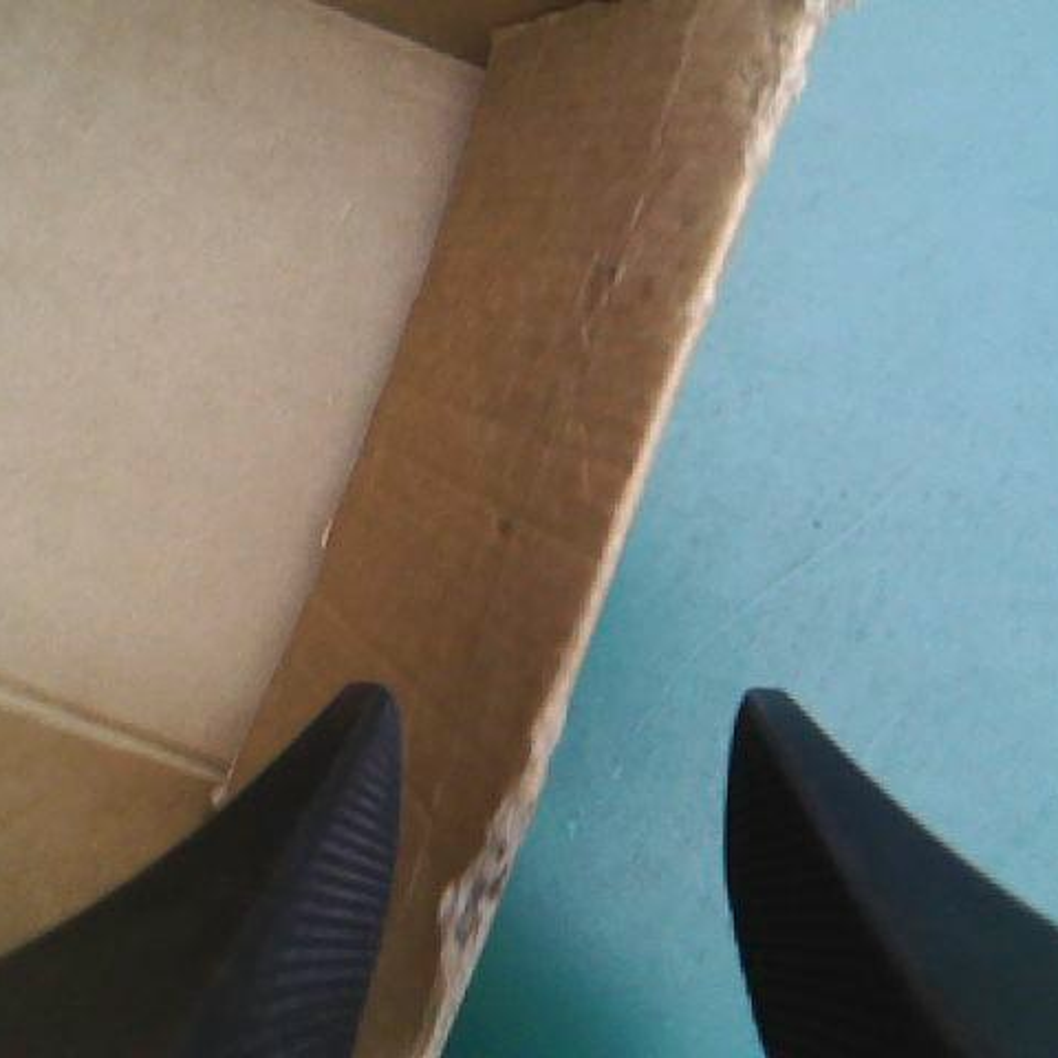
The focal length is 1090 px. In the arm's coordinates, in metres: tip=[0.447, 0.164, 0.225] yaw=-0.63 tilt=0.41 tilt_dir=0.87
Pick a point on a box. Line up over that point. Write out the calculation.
Box: pixel (181, 483)
Spot straight below the gripper: (556, 724)
Error right in the image ≈ -0.084 m
Error up in the image ≈ 0.035 m
Image right, in the arm's axes = (cos(yaw), sin(yaw)) = (cos(-0.63), sin(-0.63)) = (0.808, -0.589)
Image up, in the arm's axes = (-sin(yaw), cos(yaw)) = (0.589, 0.808)
Move = error right × image right + error up × image up = -0.084 × (0.808, -0.589) + 0.035 × (0.589, 0.808) = (-0.047, 0.078) m
Target = tip + move = (0.447, 0.164) + (-0.047, 0.078) = (0.400, 0.242) m
Distance to move = √((-0.047)² + 0.078²) = 0.091 m
Lined up before moving (within 0.02 m)? 0.091 ≥ 0.02, so no
